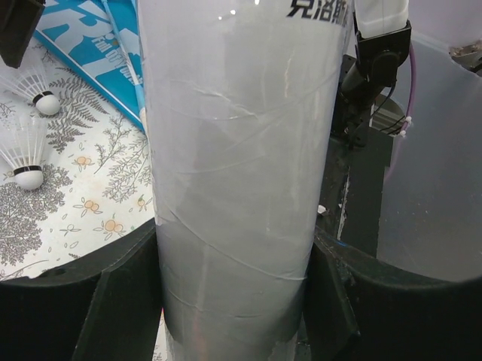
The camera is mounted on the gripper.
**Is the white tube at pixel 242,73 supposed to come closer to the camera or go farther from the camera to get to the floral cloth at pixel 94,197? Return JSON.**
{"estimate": "farther"}

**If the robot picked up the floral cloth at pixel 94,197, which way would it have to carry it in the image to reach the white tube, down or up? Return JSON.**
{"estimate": "up"}

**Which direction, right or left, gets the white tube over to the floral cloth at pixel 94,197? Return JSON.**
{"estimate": "left"}

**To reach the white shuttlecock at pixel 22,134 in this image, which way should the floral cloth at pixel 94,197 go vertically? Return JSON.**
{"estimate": "up"}

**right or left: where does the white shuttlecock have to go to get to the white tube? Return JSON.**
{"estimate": "right"}

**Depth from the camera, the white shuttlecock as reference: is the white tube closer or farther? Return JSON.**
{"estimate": "closer"}

